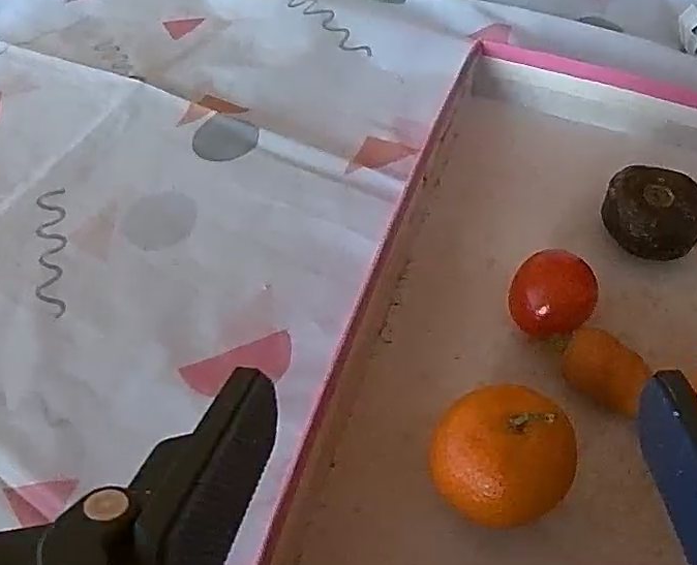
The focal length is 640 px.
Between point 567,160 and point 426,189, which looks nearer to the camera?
point 426,189

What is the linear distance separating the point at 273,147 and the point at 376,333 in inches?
4.27

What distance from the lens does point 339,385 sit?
173 millimetres

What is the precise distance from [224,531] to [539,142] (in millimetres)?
228

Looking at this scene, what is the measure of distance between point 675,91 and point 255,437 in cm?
25.2

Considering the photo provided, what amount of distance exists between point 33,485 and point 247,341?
0.09 metres

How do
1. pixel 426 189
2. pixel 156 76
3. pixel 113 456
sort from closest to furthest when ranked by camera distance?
pixel 113 456 → pixel 426 189 → pixel 156 76

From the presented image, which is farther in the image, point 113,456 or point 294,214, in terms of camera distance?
point 294,214

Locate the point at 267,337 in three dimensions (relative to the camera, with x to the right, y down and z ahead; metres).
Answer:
(-0.027, 0.018, 0.211)

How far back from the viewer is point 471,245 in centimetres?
23.1

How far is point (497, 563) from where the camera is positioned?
0.523 ft

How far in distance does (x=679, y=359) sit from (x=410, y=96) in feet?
0.56

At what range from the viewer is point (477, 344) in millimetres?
205

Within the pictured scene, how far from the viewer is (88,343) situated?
207 millimetres

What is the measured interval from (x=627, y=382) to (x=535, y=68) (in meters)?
0.16

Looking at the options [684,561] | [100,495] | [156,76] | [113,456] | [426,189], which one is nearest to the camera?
[100,495]

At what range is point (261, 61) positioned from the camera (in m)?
0.31

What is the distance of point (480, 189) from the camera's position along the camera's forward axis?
250mm

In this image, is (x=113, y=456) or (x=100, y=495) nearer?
(x=100, y=495)

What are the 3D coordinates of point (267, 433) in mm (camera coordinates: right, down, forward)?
(-15, 28, 114)

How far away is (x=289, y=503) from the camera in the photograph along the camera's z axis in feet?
0.49

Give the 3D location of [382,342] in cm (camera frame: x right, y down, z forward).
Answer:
(1.1, 1.9, 20.5)

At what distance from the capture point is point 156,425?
189 millimetres
